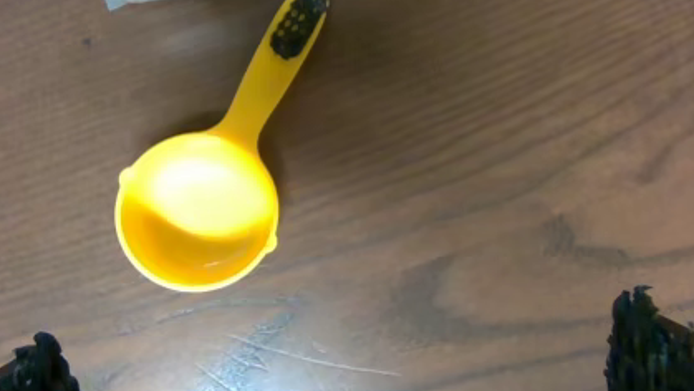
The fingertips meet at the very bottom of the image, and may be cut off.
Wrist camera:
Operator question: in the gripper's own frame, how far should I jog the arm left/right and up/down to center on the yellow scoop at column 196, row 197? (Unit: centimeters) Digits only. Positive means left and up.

[+5.3, -2.9]

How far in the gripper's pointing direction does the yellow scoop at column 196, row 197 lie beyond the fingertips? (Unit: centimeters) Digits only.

13.1

